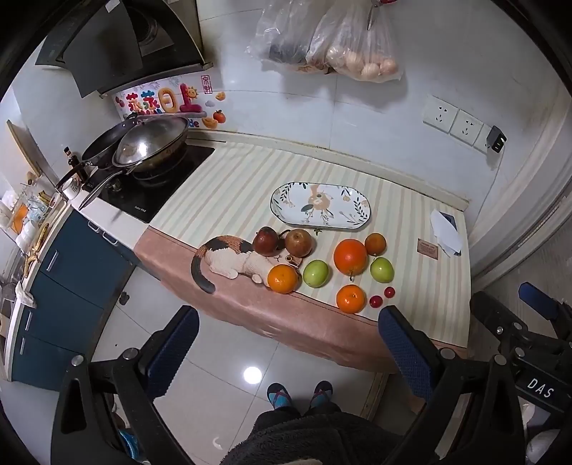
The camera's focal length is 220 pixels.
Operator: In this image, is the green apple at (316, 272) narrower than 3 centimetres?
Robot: No
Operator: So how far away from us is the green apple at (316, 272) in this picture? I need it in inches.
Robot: Around 17.8 inches
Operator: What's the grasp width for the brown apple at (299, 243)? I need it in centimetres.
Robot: Around 6.2 centimetres
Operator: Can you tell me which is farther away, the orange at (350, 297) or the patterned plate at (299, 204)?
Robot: The patterned plate
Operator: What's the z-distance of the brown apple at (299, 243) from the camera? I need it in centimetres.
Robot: Around 48.5 centimetres
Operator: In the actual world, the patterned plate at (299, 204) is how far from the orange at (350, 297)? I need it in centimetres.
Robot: Around 30.1 centimetres
